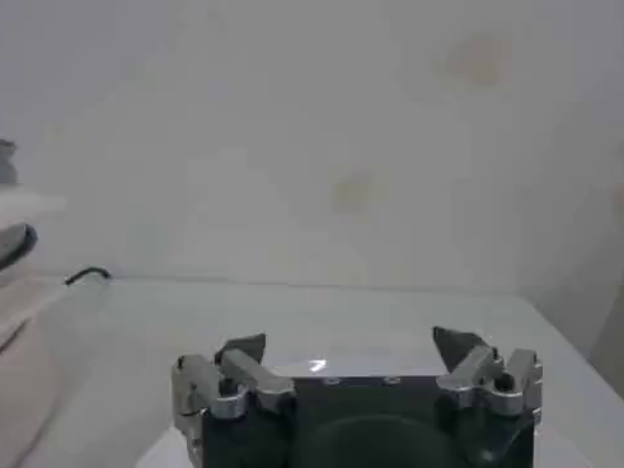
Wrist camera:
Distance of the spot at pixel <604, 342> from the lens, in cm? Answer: About 61.6 cm.
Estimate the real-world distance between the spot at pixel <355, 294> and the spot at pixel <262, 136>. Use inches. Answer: About 10.0 in.
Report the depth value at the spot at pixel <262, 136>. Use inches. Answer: About 21.9 in.
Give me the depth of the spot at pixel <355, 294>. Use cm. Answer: About 59.3 cm.
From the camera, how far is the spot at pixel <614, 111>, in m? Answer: About 0.512 m.
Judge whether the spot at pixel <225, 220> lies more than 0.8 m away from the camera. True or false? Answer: False.
